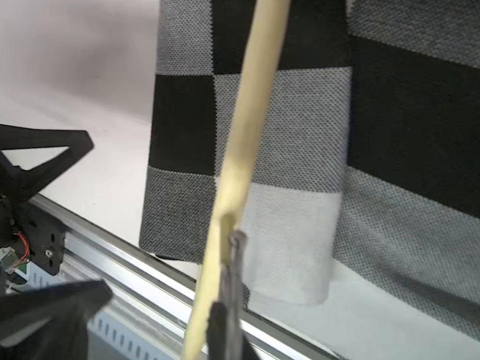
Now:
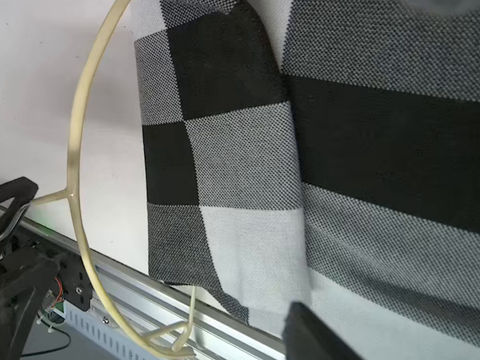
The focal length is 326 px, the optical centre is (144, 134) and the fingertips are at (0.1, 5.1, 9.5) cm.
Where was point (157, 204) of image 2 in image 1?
[161, 169]
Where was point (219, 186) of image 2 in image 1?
[244, 156]
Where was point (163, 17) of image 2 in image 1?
out of view
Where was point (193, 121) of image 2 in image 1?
[225, 77]
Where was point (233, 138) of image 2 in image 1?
[272, 103]
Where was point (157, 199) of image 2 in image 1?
[161, 163]
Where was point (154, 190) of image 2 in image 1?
[159, 153]
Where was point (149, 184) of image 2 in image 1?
[154, 145]
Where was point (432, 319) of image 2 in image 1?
[464, 324]
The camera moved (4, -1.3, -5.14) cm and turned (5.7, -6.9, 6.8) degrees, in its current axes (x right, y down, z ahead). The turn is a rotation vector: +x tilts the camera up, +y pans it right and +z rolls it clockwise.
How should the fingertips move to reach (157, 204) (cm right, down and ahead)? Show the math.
Match in image 1: (161, 169)
Lens distortion: small
Without the rotation = (161, 169) rotated by (-5.7, 6.9, -6.8) degrees = (207, 198)
Parallax in x = 207 − 157 = 50 px
Pixels from centre = 207 − 144 = 63 px
Depth = (focal length × move right − pixels from centre × move ahead) / parallax = (326 × 4 − 63 × (-5.14)) / 50 = (1304 − (-323.82)) / 50 = 1627.82 / 50 = 32.6 cm
Right of the camera ≈ 1.3 cm
Down from the camera ≈ 6.5 cm
Offset = (right, down, depth) − fingertips = (1.3, 6.5, 32.6) − (0.1, 5.1, 9.5) = (1.2, 1.4, 23.1) cm
Between the fingers? no
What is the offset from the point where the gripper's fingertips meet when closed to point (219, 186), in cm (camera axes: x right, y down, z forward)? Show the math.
Match in image 1: (244, 156)
Lens distortion: small
Without the rotation = (244, 156) rotated by (-5.7, 6.9, -6.8) degrees = (294, 175)
Parallax in x = 294 − 219 = 75 px
Pixels from centre = 294 − 144 = 150 px
Depth = (focal length × move right − pixels from centre × move ahead) / parallax = (326 × 4 − 150 × (-5.14)) / 75 = (1304 − (-771)) / 75 = 2075 / 75 = 27.7 cm
Right of the camera ≈ 6.4 cm
Down from the camera ≈ 4.1 cm
Offset = (right, down, depth) − fingertips = (6.4, 4.1, 27.7) − (0.1, 5.1, 9.5) = (6.3, -1.0, 18.2) cm
Between the fingers? no
